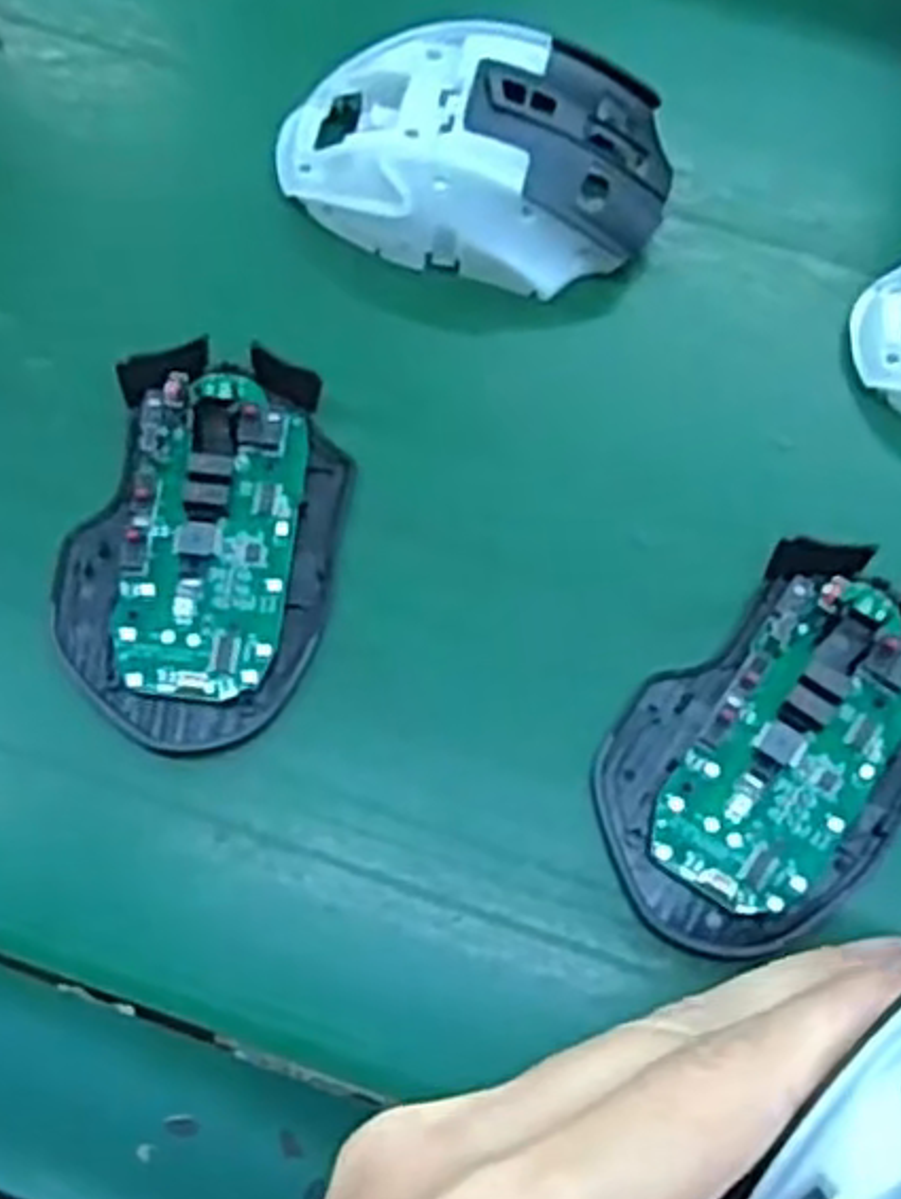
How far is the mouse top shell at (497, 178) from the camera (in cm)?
38.2
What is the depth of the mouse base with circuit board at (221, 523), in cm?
35.4
